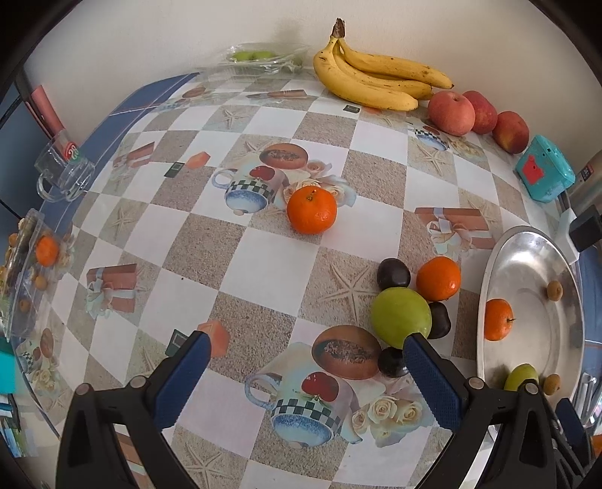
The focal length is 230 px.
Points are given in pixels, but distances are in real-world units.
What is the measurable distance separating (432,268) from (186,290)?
0.197 metres

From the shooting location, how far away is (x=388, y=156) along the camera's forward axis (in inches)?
8.86

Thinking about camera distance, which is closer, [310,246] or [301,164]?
[310,246]

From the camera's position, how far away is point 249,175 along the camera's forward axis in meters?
0.219

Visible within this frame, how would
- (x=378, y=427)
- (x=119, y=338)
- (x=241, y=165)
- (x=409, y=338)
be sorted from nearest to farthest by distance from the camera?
(x=409, y=338)
(x=378, y=427)
(x=119, y=338)
(x=241, y=165)

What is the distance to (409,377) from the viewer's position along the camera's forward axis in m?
0.150

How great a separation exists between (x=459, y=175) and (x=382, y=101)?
143 mm

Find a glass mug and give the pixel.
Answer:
(64, 171)

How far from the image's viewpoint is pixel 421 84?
240 millimetres

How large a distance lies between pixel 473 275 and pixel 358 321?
12.3cm

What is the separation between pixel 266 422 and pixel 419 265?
0.176 m

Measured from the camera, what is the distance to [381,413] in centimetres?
14.0

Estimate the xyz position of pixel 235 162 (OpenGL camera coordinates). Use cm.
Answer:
(-7.6, 11.2, -22.8)

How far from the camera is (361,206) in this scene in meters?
0.203

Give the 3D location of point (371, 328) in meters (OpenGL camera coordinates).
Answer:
(0.050, -0.048, -0.165)

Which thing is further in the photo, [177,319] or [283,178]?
[283,178]

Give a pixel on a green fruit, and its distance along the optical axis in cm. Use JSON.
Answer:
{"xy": [401, 318], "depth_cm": 12.6}

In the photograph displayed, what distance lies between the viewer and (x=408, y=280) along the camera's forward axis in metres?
0.163

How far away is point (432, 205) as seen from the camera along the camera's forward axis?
20.3 centimetres
